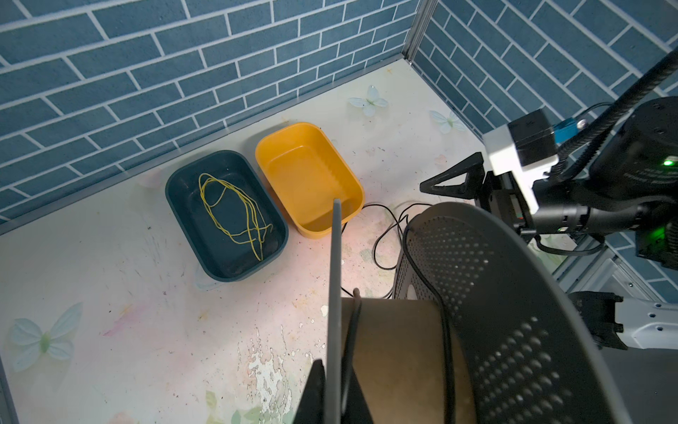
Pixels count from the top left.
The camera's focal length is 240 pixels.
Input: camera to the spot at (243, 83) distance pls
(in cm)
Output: 54.7 cm
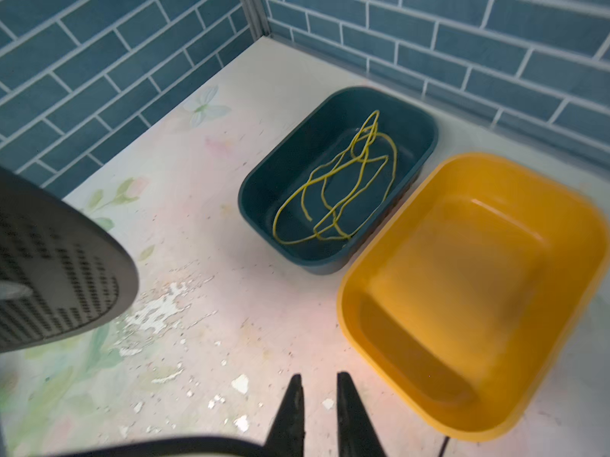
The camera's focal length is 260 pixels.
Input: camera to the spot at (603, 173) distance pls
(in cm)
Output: 31.8 cm
